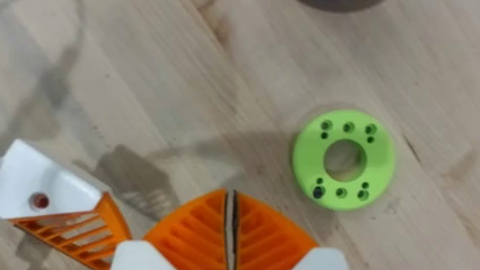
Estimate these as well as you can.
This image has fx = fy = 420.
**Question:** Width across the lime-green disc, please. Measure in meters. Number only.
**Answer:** 0.089

